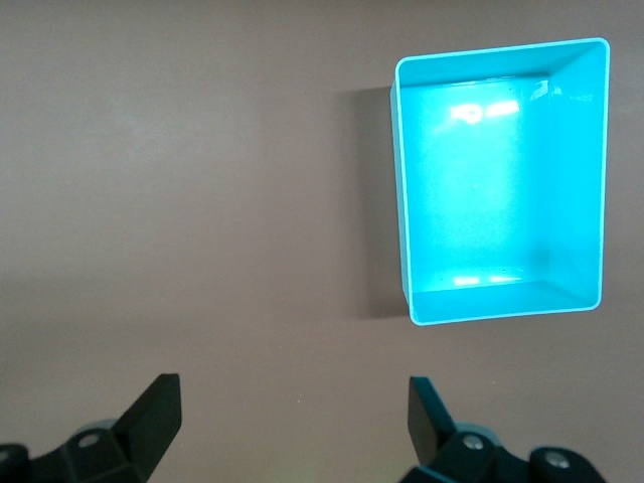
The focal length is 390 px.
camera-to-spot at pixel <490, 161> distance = 55.3 centimeters
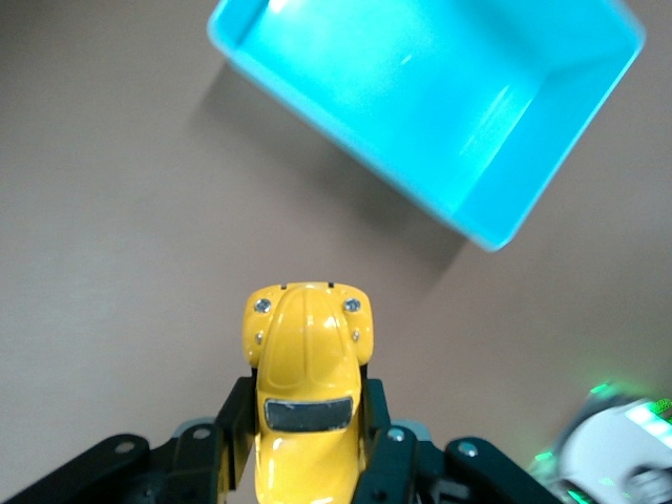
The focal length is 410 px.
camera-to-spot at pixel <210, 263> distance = 43.5 centimeters
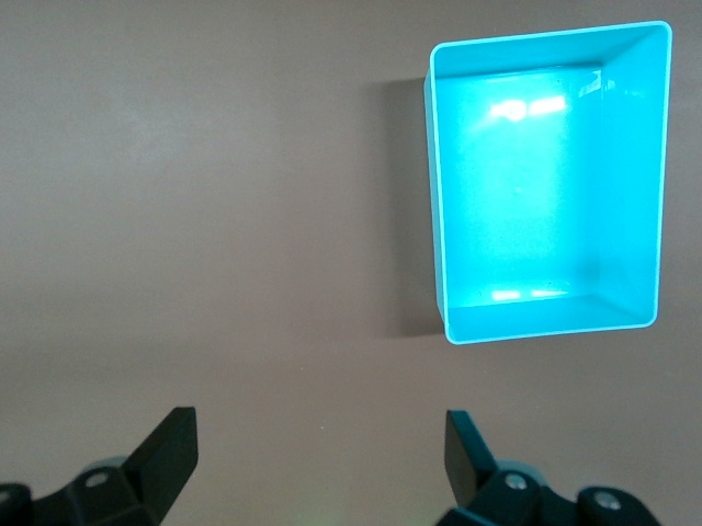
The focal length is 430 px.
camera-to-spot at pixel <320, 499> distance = 63.7 centimeters
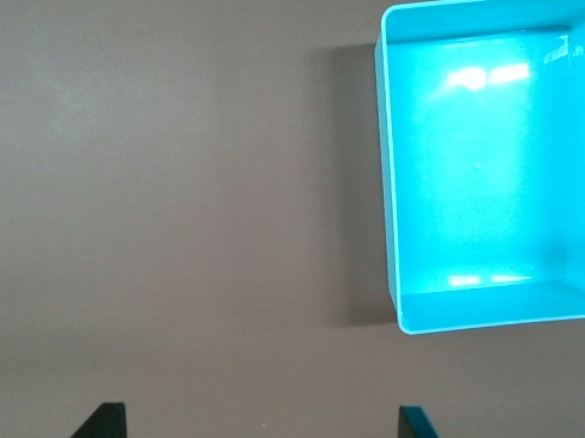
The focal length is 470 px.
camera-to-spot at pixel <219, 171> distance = 55.5 centimeters
